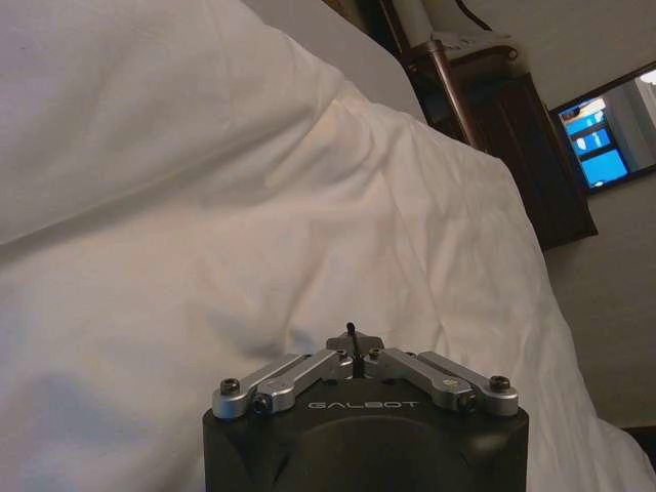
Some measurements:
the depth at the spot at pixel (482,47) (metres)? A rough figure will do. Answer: Around 2.54 m.
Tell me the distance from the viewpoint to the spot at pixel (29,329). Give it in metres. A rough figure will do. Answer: Somewhere near 0.13 m.
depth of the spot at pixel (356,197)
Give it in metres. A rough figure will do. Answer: Close to 0.34 m.
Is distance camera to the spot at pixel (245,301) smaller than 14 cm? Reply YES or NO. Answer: NO
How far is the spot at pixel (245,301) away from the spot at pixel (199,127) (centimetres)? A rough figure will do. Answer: I'd say 9 cm.
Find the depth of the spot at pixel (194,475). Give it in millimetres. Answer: About 146 mm.
